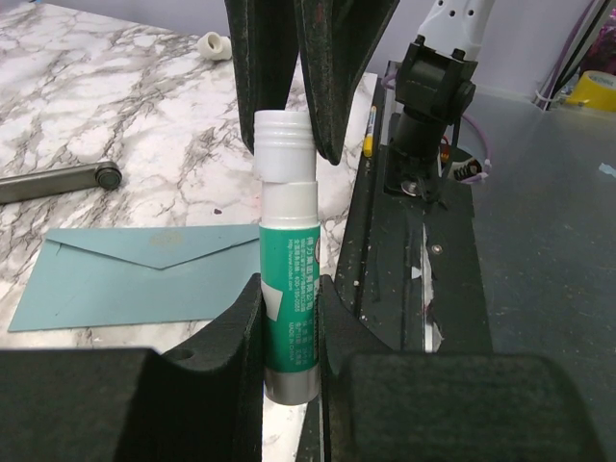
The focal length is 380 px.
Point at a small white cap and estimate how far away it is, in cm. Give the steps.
Position in the image: (285, 153)
Endpoints: (285, 111), (285, 182)
Apparent size = 182 - 111 = 71 px
Real size: about 2.0 cm
Depth = focal length * real size / apparent size = 380 * 2.0 / 71 = 10.7 cm
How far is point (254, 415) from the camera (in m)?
0.109
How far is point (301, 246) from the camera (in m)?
0.116
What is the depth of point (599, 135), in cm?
65.5
